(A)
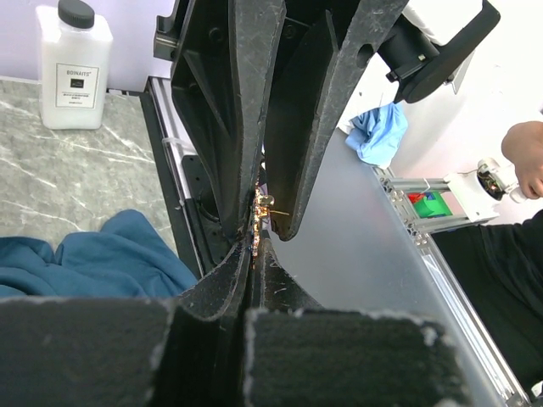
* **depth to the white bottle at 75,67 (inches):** 15.9
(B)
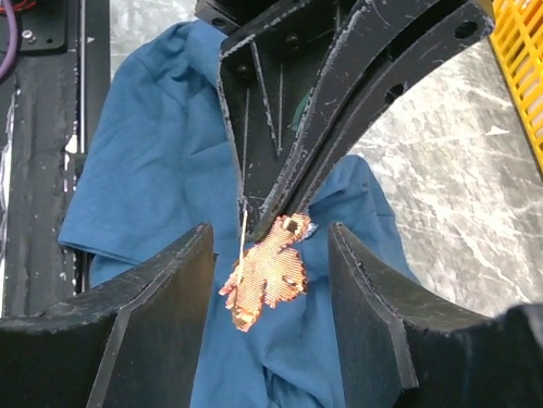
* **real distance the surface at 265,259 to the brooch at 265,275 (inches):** 0.3
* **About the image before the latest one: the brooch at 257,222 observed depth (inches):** 5.3
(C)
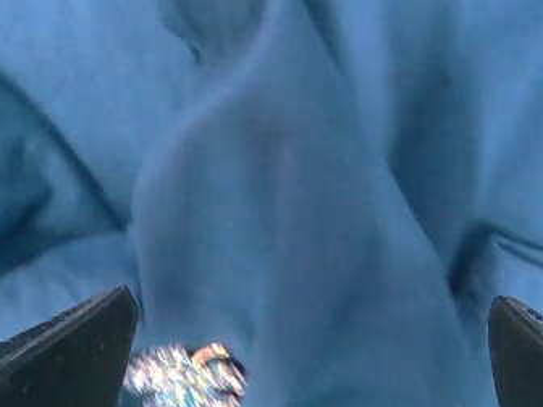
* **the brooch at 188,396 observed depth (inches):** 7.2
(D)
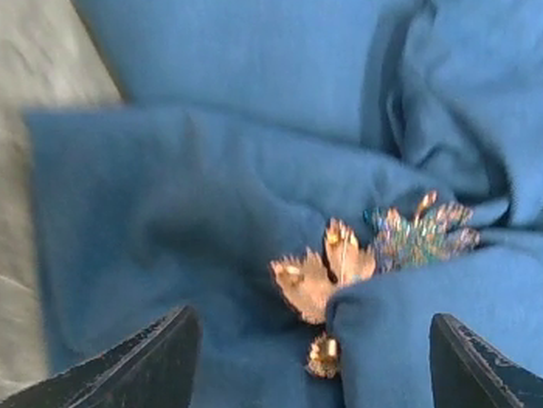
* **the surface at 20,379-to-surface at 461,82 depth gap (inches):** 1.2
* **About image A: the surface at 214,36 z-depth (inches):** 5.2
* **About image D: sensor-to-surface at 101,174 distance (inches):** 6.6
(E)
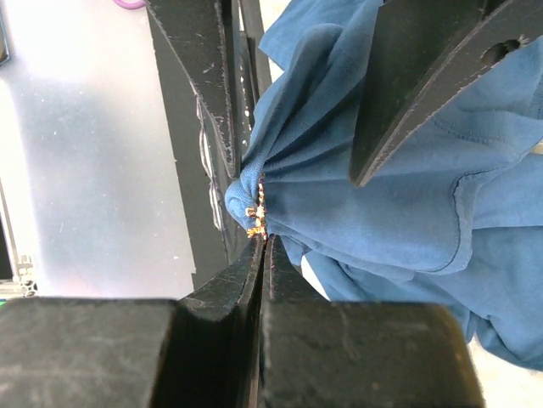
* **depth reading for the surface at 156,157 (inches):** 17.3
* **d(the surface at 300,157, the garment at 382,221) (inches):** 2.2
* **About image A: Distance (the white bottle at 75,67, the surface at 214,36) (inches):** 14.3
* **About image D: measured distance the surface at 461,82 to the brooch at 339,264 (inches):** 3.0
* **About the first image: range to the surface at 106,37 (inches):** 15.5
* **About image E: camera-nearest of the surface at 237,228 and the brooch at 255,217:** brooch at 255,217
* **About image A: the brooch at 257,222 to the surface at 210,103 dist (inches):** 2.0
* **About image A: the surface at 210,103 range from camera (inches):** 5.2
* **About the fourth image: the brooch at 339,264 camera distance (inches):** 6.8
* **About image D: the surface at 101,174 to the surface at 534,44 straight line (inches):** 6.1
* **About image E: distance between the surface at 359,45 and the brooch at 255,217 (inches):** 3.7
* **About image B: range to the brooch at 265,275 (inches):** 6.1
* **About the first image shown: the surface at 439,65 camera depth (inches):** 14.8
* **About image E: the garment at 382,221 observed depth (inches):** 6.8
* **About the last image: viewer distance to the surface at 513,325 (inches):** 10.6
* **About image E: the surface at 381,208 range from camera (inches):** 6.8
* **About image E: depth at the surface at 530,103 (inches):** 8.8
